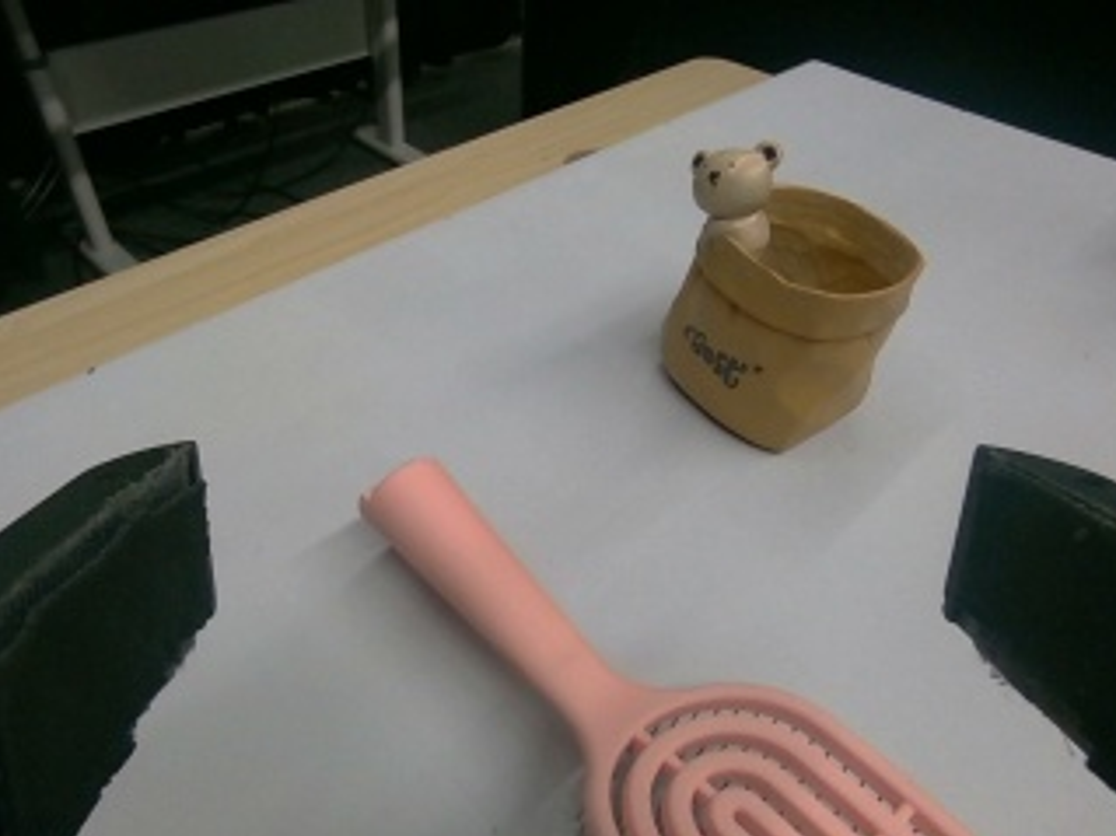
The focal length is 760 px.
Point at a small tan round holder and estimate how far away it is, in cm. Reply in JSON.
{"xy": [785, 309], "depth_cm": 26.1}
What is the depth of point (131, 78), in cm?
148.6
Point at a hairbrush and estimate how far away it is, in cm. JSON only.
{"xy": [718, 760], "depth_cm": 18.7}
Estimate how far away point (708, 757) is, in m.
0.188
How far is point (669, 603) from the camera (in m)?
0.255
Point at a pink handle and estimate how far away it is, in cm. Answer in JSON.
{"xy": [421, 512], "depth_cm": 23.5}
